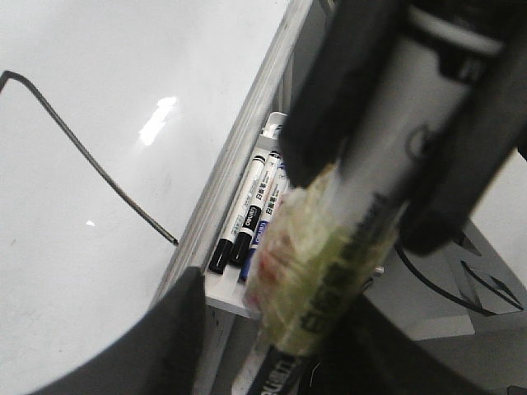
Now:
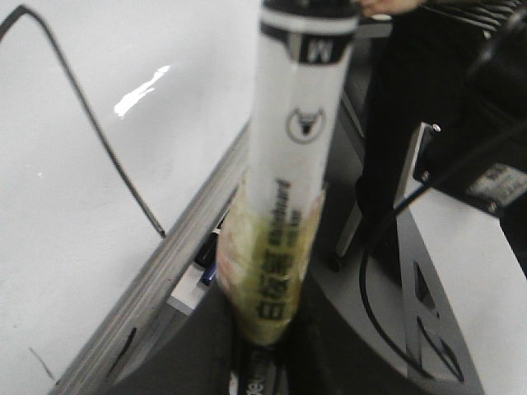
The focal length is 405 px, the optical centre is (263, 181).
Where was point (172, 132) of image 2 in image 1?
[162, 148]
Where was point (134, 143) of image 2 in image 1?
[128, 168]
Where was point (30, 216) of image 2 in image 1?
[51, 255]
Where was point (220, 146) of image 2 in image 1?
[212, 149]
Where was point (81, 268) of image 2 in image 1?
[108, 289]
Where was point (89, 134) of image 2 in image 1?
[85, 171]
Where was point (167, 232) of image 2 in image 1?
[179, 240]
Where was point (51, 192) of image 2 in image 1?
[64, 230]
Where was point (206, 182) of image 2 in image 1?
[206, 185]
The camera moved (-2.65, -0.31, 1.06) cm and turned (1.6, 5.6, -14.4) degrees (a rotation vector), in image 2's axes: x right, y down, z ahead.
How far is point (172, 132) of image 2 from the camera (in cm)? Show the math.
Same point in image 1: (162, 148)
Lens distortion: small
With the camera's turn undone = (162, 148) rotated by (-1.6, -5.6, 14.4) degrees = (130, 129)
Shift in x = 130 - 172 = -42 px
Pixels from centre = 130 - 263 = -133 px
Depth = (focal length * move right - pixels from centre * move ahead) / shift = (405 * (-2.65) - (-133) * 1.06) / (-42) = (-1073.25 - (-140.98)) / (-42) = -932.27 / (-42) = 22.2 cm
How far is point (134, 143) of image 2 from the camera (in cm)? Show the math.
Same point in image 1: (128, 168)
Lens distortion: small
With the camera's turn undone = (128, 168) rotated by (-1.6, -5.6, 14.4) degrees = (90, 139)
Shift in x = 90 - 134 = -44 px
Pixels from centre = 90 - 263 = -173 px
Depth = (focal length * move right - pixels from centre * move ahead) / shift = (405 * (-2.65) - (-173) * 1.06) / (-44) = (-1073.25 - (-183.38)) / (-44) = -889.87 / (-44) = 20.2 cm
